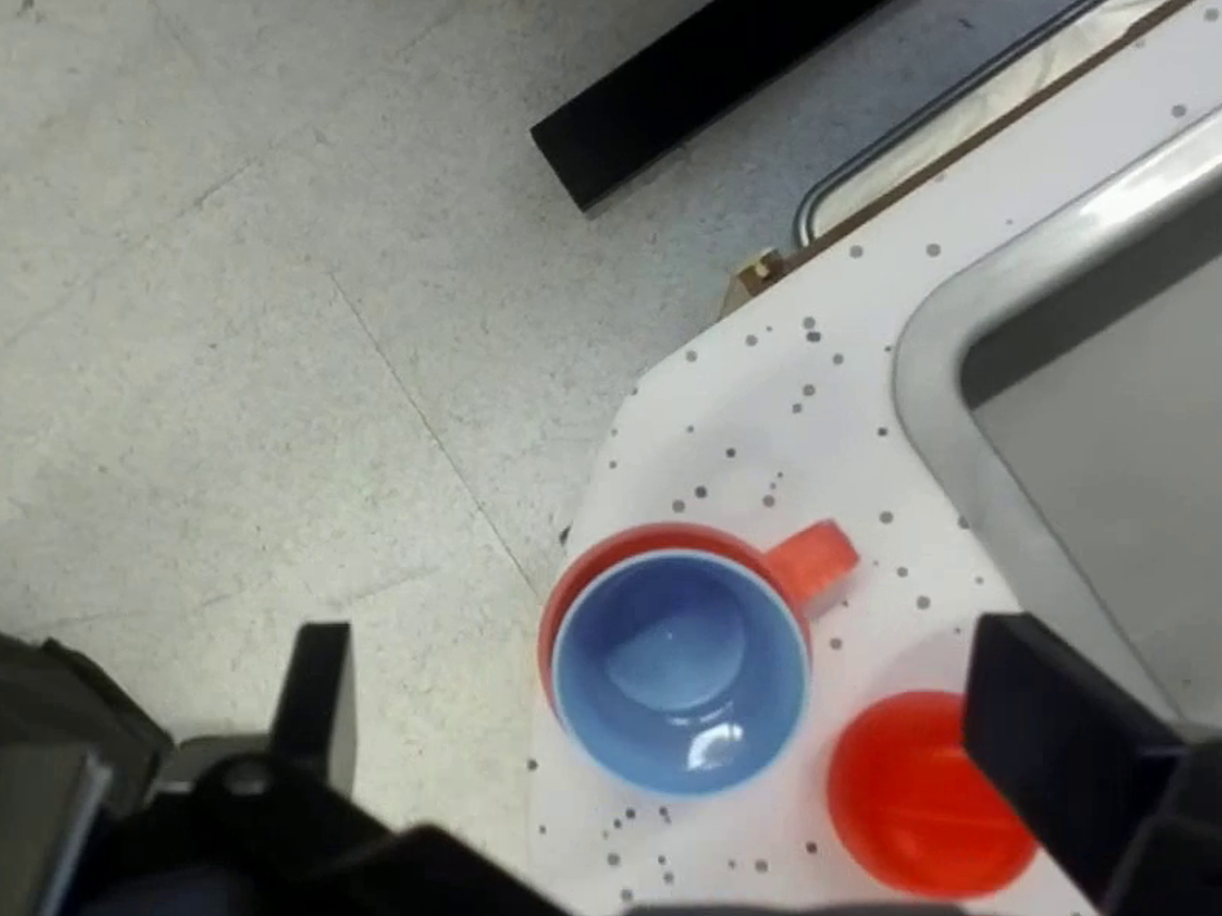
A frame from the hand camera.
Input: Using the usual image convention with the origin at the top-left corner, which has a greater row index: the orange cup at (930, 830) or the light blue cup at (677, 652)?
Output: the orange cup
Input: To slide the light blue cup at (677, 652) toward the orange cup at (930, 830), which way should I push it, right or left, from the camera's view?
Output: right
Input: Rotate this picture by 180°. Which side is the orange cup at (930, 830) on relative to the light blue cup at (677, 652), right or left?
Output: left
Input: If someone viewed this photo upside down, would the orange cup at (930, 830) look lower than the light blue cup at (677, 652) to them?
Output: no
